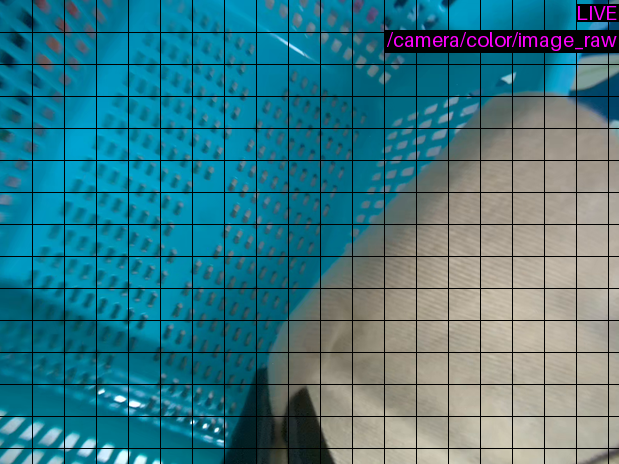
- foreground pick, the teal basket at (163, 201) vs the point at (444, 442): The point at (444, 442)
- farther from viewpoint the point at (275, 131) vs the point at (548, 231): The point at (275, 131)
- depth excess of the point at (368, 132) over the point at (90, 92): 68 mm
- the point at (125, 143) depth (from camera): 190 mm
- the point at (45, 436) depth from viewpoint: 147 mm
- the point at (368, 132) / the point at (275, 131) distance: 89 mm
